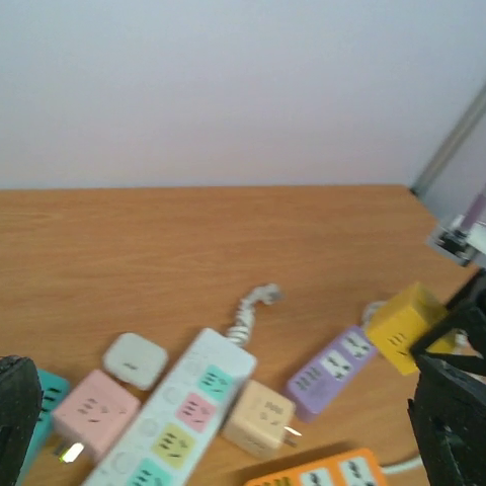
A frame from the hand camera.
Tell me how wide the adapter @ x=258, y=420 is.
Answer: Roughly 6.0 centimeters.
Distance between the purple power strip @ x=326, y=375 and the adapter @ x=258, y=420 please
Answer: They're about 12.8 centimeters apart.
Which of the purple power strip and the adapter @ x=258, y=420 is at the front, depth-wise?
Answer: The adapter, it seems.
